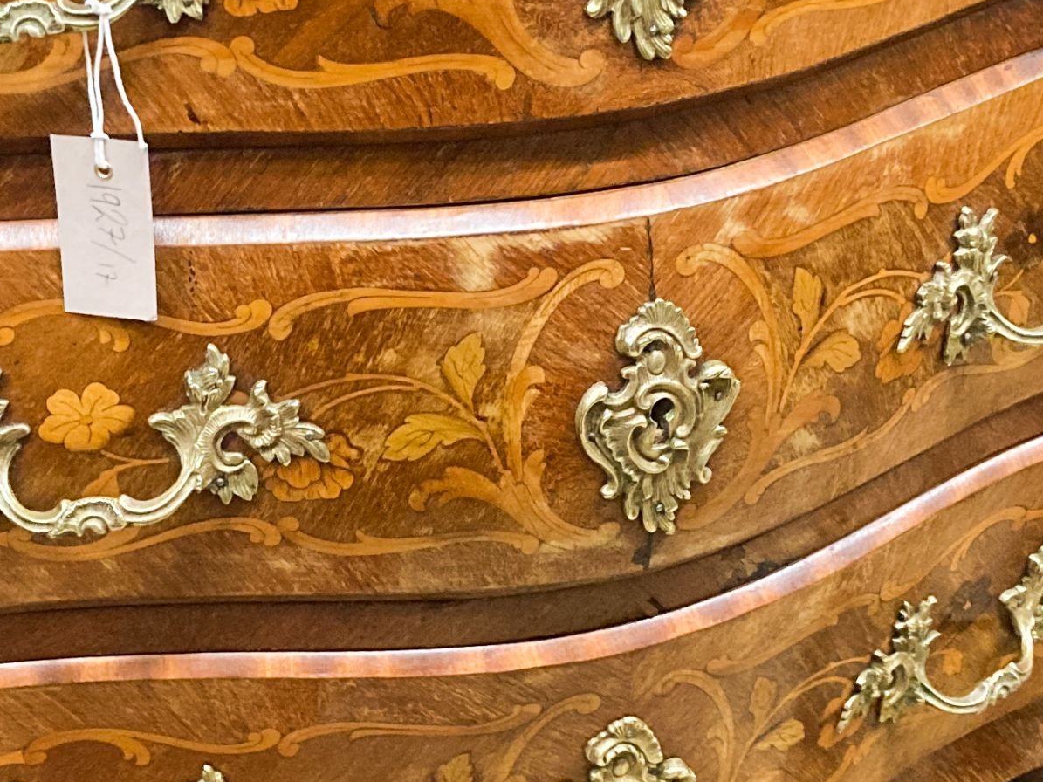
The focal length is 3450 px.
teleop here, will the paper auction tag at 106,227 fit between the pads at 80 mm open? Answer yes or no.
yes

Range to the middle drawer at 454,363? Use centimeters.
The distance between the lens and the middle drawer at 454,363 is 135.5 cm.

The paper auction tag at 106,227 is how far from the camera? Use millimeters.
Seen from the camera, the paper auction tag at 106,227 lies at a depth of 1312 mm.

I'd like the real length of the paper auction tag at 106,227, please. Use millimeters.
The span of the paper auction tag at 106,227 along its longest direction is 69 mm.

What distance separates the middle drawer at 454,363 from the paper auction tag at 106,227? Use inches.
The straight-line distance between the middle drawer at 454,363 and the paper auction tag at 106,227 is 5.9 in.

